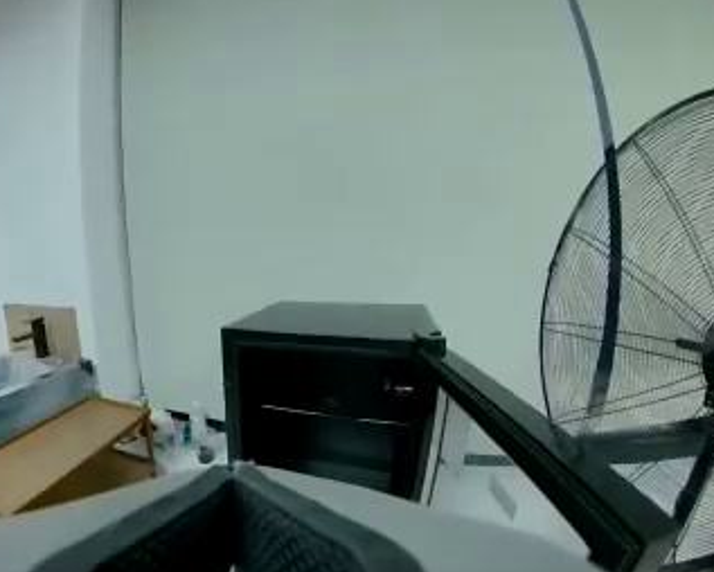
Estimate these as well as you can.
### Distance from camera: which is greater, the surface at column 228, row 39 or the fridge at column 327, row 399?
the surface at column 228, row 39

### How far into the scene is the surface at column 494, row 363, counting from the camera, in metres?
1.152 metres

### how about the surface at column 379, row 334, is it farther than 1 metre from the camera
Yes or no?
no

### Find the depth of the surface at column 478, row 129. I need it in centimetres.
107.5 centimetres

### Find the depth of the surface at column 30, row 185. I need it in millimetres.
981 millimetres

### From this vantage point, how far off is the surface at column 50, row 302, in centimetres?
103.6 centimetres

